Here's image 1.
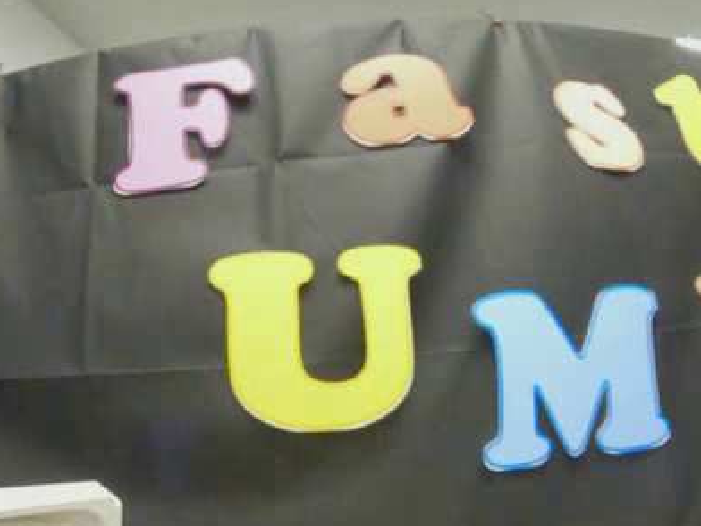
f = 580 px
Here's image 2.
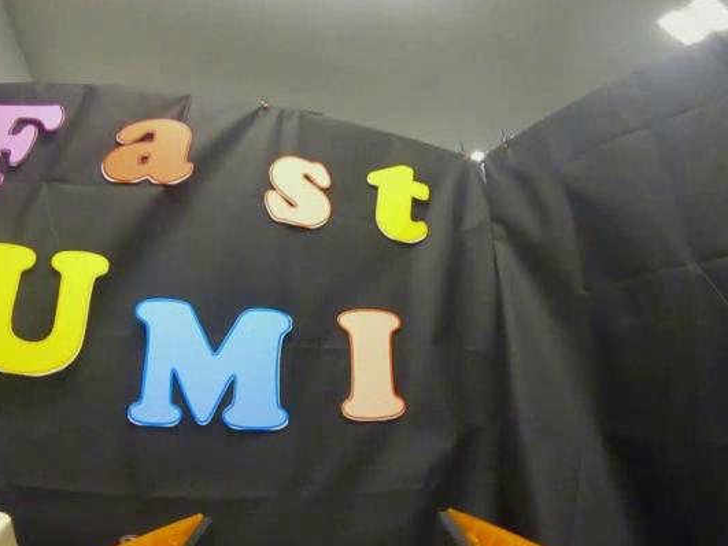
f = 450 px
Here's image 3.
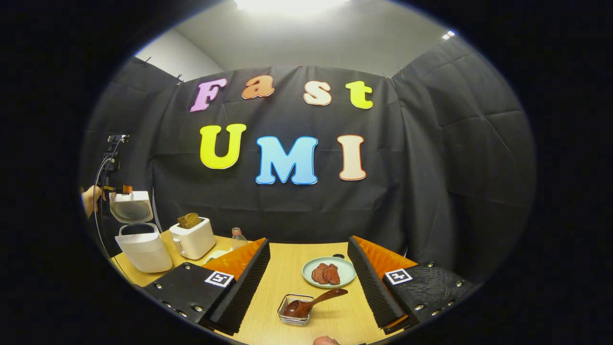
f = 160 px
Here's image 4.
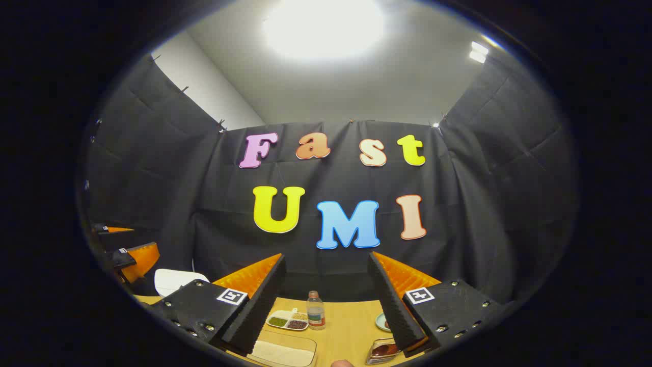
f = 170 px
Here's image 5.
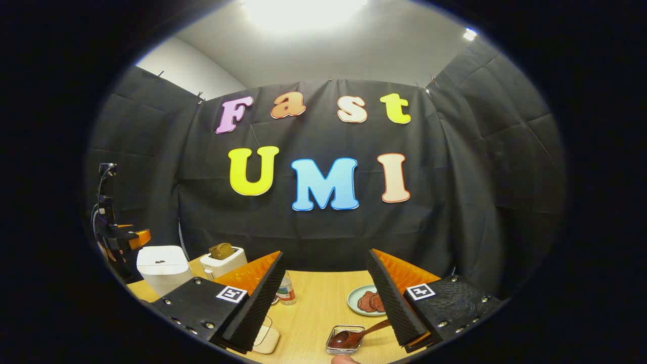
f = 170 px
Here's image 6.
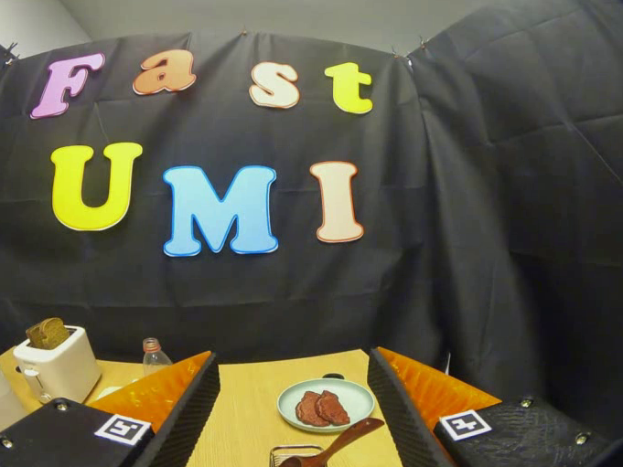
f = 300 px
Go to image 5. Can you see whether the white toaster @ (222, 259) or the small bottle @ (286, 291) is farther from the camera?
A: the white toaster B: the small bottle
A
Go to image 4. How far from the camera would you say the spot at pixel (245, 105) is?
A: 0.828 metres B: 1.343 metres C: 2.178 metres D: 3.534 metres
C
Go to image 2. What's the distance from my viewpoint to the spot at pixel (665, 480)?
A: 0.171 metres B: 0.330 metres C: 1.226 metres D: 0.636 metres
D
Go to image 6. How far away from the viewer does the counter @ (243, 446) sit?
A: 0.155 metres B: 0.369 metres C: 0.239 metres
B
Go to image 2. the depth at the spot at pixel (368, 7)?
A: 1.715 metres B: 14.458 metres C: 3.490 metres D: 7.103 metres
A
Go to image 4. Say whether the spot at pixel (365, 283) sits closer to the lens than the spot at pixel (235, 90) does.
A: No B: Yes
B
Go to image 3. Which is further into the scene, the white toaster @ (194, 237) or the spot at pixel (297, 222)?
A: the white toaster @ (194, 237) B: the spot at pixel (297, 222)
B
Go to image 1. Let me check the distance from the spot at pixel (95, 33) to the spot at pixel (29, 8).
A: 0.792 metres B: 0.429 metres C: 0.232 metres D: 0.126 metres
B
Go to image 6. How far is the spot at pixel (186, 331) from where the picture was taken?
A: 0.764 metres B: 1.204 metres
A
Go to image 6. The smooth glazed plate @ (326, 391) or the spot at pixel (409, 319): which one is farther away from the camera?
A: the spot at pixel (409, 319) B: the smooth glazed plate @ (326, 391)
A
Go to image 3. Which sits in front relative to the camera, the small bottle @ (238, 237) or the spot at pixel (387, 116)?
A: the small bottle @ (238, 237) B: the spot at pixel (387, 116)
A
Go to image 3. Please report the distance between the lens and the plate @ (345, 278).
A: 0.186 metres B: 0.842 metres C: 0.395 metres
C
